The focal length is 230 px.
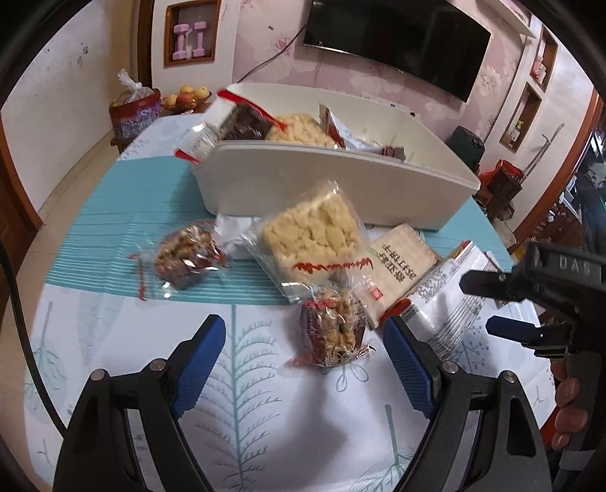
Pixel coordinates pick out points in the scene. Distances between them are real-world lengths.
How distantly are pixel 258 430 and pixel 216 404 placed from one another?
0.03 metres

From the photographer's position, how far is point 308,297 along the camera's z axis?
0.15 m

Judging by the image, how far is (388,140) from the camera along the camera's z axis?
1.258ft

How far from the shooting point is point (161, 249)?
164mm

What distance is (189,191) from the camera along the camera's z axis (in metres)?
0.25

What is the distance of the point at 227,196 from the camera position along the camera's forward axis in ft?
0.66

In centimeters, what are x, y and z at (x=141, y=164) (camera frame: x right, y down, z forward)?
(-24.2, -13.9, 27.1)

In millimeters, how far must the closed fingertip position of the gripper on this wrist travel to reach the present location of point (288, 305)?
55

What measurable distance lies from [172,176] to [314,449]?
1.083 ft

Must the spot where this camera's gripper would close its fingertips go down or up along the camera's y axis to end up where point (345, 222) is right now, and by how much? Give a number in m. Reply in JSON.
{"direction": "up", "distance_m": 0.061}

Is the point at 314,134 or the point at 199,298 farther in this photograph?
the point at 314,134

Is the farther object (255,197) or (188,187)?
(188,187)

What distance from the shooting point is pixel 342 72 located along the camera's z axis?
964mm

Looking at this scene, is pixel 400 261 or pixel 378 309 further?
pixel 400 261

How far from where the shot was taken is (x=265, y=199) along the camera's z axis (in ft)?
0.68

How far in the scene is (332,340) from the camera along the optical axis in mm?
141

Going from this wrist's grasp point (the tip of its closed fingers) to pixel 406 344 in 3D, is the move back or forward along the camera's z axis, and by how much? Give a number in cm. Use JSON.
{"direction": "back", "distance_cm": 4.4}

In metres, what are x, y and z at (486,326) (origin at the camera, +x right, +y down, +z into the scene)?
(0.175, 0.065, 0.161)

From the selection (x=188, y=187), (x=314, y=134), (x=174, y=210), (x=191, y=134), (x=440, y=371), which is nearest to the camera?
(x=440, y=371)

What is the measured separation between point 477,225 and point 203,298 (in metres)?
0.40

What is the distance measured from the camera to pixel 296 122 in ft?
0.69

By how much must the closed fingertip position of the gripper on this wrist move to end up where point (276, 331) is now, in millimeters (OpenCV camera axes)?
(-19, 22, 40)

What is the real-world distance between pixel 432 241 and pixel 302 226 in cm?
19.4

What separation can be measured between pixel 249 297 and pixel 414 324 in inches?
5.04

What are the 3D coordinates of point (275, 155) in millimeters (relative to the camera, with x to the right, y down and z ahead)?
(-20, -79, 168)

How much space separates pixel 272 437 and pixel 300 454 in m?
0.02

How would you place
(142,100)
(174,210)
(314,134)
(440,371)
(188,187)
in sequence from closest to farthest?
1. (440,371)
2. (314,134)
3. (174,210)
4. (188,187)
5. (142,100)
